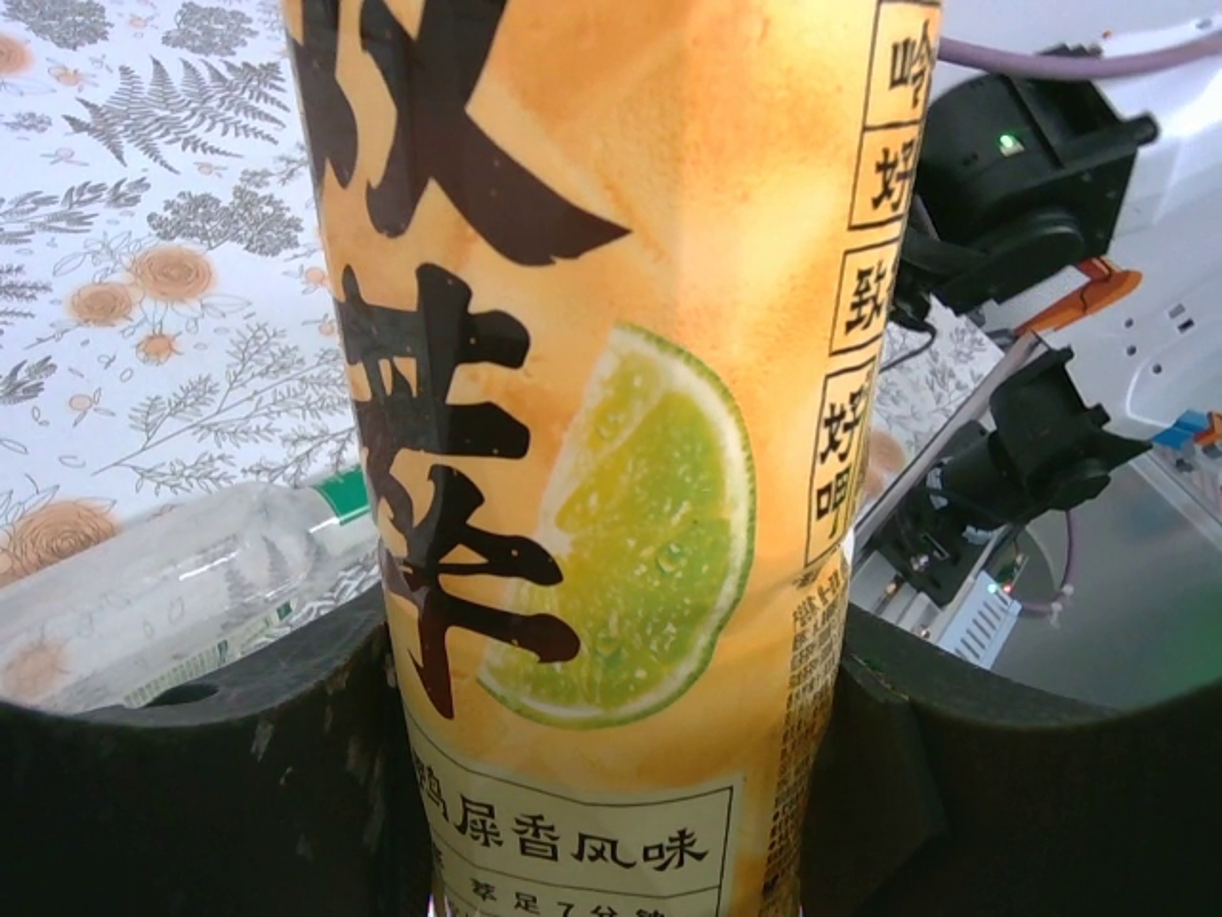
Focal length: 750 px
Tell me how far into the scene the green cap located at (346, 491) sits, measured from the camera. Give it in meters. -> 0.34m
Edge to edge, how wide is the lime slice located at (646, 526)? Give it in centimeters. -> 2cm
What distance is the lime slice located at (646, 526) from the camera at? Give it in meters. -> 0.06m
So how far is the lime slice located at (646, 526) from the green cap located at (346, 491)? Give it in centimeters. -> 31cm
